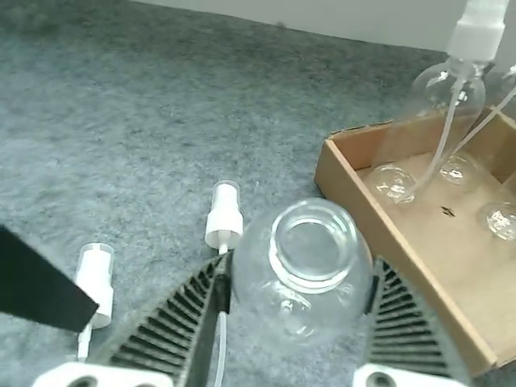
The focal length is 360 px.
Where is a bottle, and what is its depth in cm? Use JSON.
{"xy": [303, 262], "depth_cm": 10.7}
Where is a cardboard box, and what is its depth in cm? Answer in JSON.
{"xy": [461, 266], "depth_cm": 23.5}
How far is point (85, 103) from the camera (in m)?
0.293
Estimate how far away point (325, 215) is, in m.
0.113
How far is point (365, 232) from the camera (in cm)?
21.7
